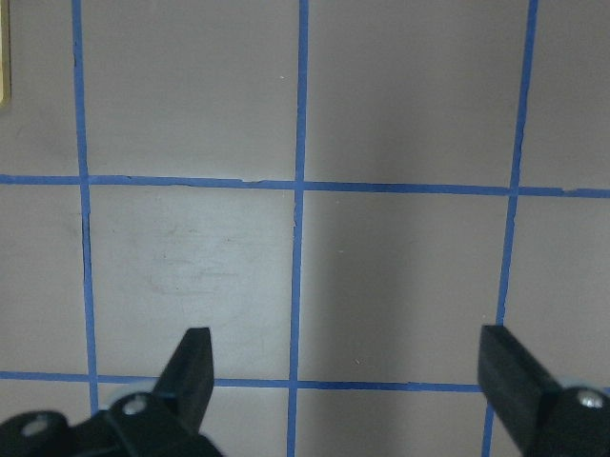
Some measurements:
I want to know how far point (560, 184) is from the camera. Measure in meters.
0.494 m
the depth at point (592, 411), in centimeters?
9.3 cm
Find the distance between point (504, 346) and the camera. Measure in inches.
5.0 in
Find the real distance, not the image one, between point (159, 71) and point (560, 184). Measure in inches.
17.9 in
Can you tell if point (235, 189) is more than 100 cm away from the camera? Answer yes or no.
No
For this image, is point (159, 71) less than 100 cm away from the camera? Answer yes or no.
Yes
